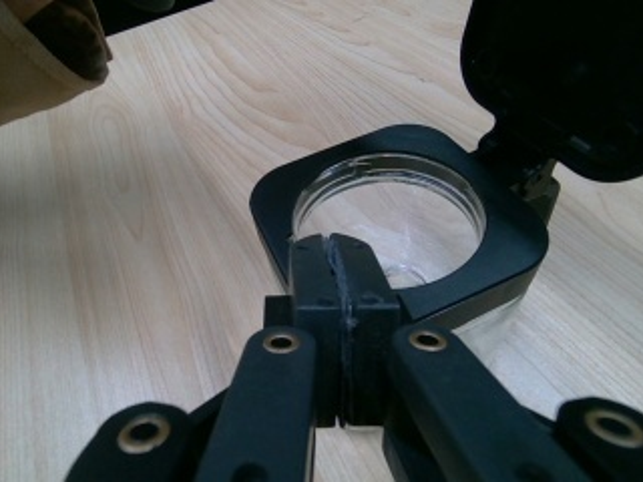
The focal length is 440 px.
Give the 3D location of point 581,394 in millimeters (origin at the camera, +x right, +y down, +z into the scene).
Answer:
(100, 59, 175)

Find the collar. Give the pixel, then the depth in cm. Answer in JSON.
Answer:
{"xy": [276, 203], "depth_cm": 14.1}

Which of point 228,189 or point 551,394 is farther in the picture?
point 228,189

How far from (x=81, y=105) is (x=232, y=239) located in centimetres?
22.5

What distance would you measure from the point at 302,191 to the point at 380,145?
0.115 ft

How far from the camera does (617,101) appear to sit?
0.372 feet

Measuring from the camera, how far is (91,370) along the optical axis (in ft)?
0.645

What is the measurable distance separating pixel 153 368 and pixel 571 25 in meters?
0.198

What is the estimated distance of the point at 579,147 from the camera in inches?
4.96

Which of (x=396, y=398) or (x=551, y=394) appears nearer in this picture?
(x=396, y=398)

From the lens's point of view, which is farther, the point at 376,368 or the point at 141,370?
the point at 141,370

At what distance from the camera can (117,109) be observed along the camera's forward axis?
0.348m

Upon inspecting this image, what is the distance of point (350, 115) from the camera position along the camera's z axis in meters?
0.310

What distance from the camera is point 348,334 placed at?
0.079m

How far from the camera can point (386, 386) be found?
77mm

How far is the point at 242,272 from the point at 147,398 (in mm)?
76

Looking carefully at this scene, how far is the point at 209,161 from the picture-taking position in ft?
0.955

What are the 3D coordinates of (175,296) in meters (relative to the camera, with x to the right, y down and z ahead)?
(-0.075, 0.029, 0.221)
